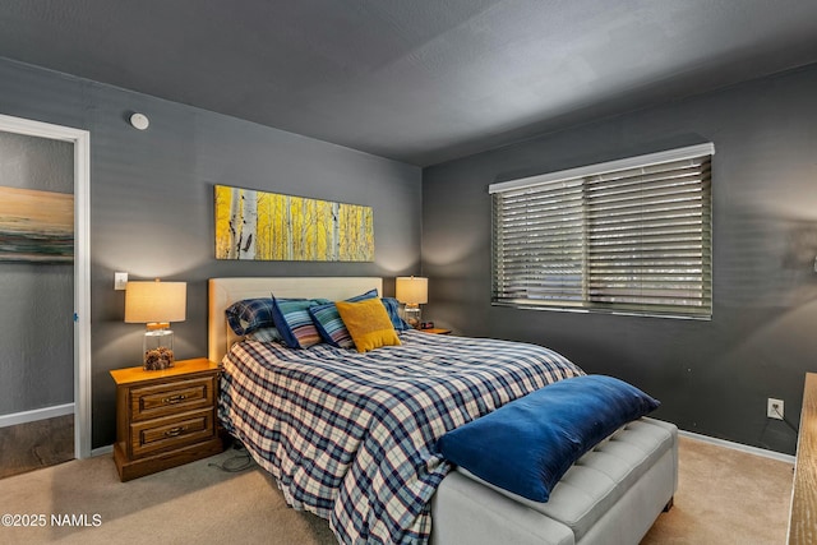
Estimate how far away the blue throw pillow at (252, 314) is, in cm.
305.1
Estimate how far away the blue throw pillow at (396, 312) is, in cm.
362.5
